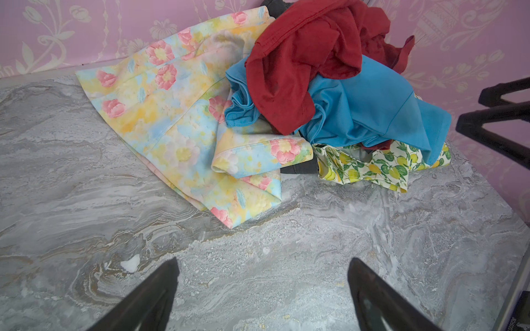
Query: Project the fingertip-to-fabric at (370, 111) vector onto the approach axis: how long is it in centimeters? Number only.
Result: 22.0
Query: Project the fingertip-to-pastel floral cloth at (159, 97) vector onto the approach axis: how long is it in centimeters? Number only.
Result: 27.0
Query: Project the fingertip-to-red cloth at (317, 39) vector onto the approach axis: how long is it in centimeters? Number only.
Result: 21.9
Query: As the gripper's camera sees it, which way, up or down, to aim at the pastel floral cloth at (159, 97)?
Result: up
